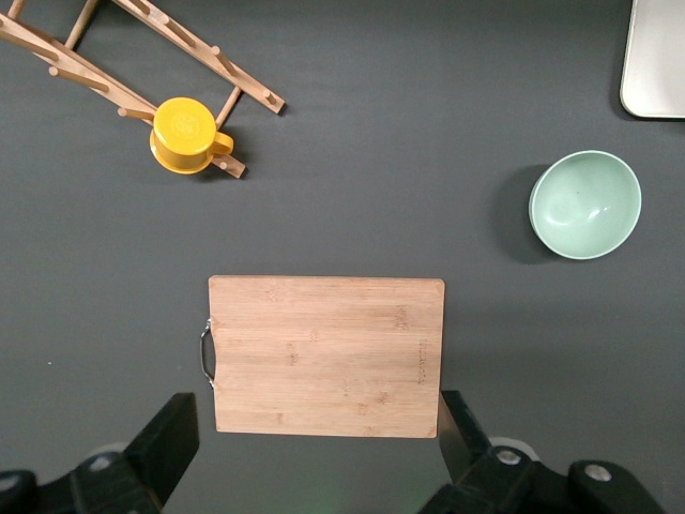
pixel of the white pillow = Not in frame
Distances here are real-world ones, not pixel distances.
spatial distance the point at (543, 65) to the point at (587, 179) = 0.159 m
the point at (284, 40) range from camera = 0.543 m
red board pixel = No red board visible
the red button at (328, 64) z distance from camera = Can't see any red button
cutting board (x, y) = (326, 356)
